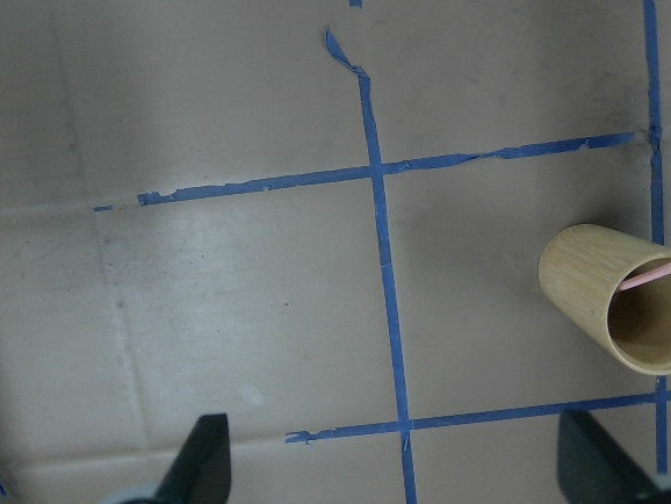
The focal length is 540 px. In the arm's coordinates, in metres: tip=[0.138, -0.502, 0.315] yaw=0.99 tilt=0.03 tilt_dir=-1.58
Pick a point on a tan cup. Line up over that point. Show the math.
Tan cup: pixel (658, 325)
Where the gripper would land: (374, 256)
Offset right in the image ≈ 0.210 m
Offset up in the image ≈ -0.041 m
Image right, in the arm's axes = (cos(yaw), sin(yaw)) = (cos(0.99), sin(0.99)) = (0.549, 0.836)
Image up, in the arm's axes = (-sin(yaw), cos(yaw)) = (-0.836, 0.549)
Move = offset right × image right + offset up × image up = 0.210 × (0.549, 0.836) + (-0.041) × (-0.836, 0.549) = (0.150, 0.153) m
Target = tip + move = (0.138, -0.502) + (0.150, 0.153) = (0.288, -0.349) m
Length of the move = √(0.150² + 0.153²) = 0.214 m
Already lined up (within 0.02 m)? 0.214 ≥ 0.02, so no
